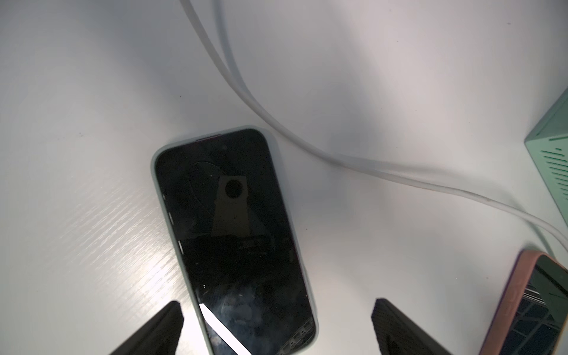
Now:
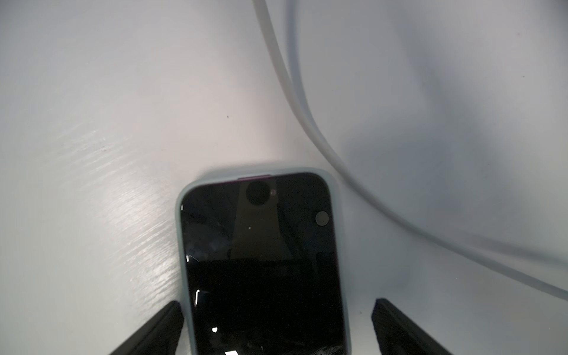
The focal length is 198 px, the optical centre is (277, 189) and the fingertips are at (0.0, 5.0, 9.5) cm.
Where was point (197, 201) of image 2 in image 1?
[167, 162]
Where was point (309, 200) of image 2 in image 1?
[254, 151]
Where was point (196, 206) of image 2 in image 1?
[166, 166]
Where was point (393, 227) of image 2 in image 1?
[320, 163]
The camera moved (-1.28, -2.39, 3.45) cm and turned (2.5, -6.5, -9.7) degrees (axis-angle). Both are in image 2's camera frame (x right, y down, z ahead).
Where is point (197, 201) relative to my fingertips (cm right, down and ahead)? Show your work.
Match in image 1: (167, 162)
Lens distortion: small
With the camera's turn undone = (167, 162) rotated by (-2.5, 6.5, 9.7) degrees = (200, 157)
Disparity in y = 157 - 201 = -44 px
Pixels from centre = 157 - 189 = -32 px
Depth = (focal length × move down - pixels from centre × move ahead) / disparity = (198 × (-2.39) - (-32) × 3.45) / (-44) = (-473.22 - (-110.4)) / (-44) = -362.82 / (-44) = 8.2 cm
Right of the camera = (x - centre x) × depth / focal length = (197 - 277) × 8.2 / 198 = -3.3 cm
Down from the camera = (y - centre y) × depth / focal length = (201 - 189) × 8.2 / 198 = 0.5 cm
From the fingertips = (right, down, depth) - fingertips = (-3.3, 0.5, 8.2) - (0.0, 5.0, 9.5) = (-3.3, -4.5, -1.3) cm
Is that point where the fingertips would close? no
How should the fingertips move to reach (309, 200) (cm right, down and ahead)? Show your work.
Match in image 1: (254, 151)
Lens distortion: small, but non-square pixels can throw off triangulation
Depth by eye ≈ 9.3 cm
Right of the camera = (x - centre x) × depth / focal length = (309 - 277) × 9.3 / 198 = 1.5 cm
Down from the camera = (y - centre y) × depth / focal length = (200 - 189) × 9.3 / 198 = 0.5 cm
From the fingertips = (right, down, depth) - fingertips = (1.5, 0.5, 9.3) - (0.0, 5.0, 9.5) = (1.5, -4.5, -0.2) cm
Is that point where the fingertips would close? no
